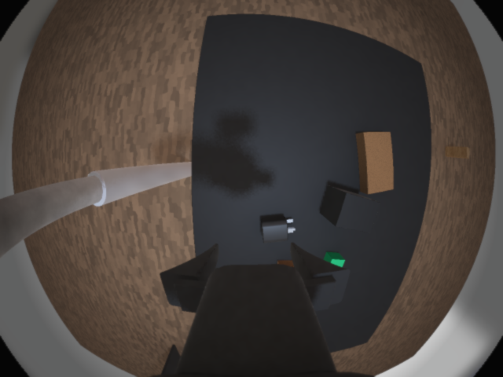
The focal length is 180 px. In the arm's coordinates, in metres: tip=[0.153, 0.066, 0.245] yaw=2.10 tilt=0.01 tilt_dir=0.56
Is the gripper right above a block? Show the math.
Block: pixel (334, 258)
Spot straight below the gripper: (253, 196)
Offset right in the image ≈ 0.172 m
Offset up in the image ≈ -0.134 m
Image right, in the arm's axes = (cos(yaw), sin(yaw)) = (cos(2.10), sin(2.10)) = (-0.505, 0.863)
Image up, in the arm's axes = (-sin(yaw), cos(yaw)) = (-0.863, -0.505)
Move = offset right × image right + offset up × image up = 0.172 × (-0.505, 0.863) + (-0.134) × (-0.863, -0.505) = (0.029, 0.216) m
Target = tip + move = (0.153, 0.066) + (0.029, 0.216) = (0.182, 0.282) m
Distance to move = √(0.029² + 0.216²) = 0.218 m
Lined up (within 0.02 m)? 0.218 ≥ 0.02, so no
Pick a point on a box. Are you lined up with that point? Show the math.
Box: pixel (375, 162)
Spot straight below the gripper: (253, 196)
Offset right in the image ≈ 0.249 m
Offset up in the image ≈ 0.072 m
Image right, in the arm's axes = (cos(yaw), sin(yaw)) = (cos(2.10), sin(2.10)) = (-0.505, 0.863)
Image up, in the arm's axes = (-sin(yaw), cos(yaw)) = (-0.863, -0.505)
Move = offset right × image right + offset up × image up = 0.249 × (-0.505, 0.863) + 0.072 × (-0.863, -0.505) = (-0.188, 0.179) m
Target = tip + move = (0.153, 0.066) + (-0.188, 0.179) = (-0.035, 0.245) m
Distance to move = √((-0.188)² + 0.179²) = 0.260 m
Lined up (within 0.02 m)? 0.260 ≥ 0.02, so no
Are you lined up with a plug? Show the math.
Plug: pixel (276, 228)
Spot straight below the gripper: (253, 196)
Offset right in the image ≈ 0.040 m
Offset up in the image ≈ -0.052 m
Image right, in the arm's axes = (cos(yaw), sin(yaw)) = (cos(2.10), sin(2.10)) = (-0.505, 0.863)
Image up, in the arm's axes = (-sin(yaw), cos(yaw)) = (-0.863, -0.505)
Move = offset right × image right + offset up × image up = 0.040 × (-0.505, 0.863) + (-0.052) × (-0.863, -0.505) = (0.025, 0.061) m
Target = tip + move = (0.153, 0.066) + (0.025, 0.061) = (0.178, 0.127) m
Distance to move = √(0.025² + 0.061²) = 0.066 m
Lined up (within 0.02 m)? 0.066 ≥ 0.02, so no
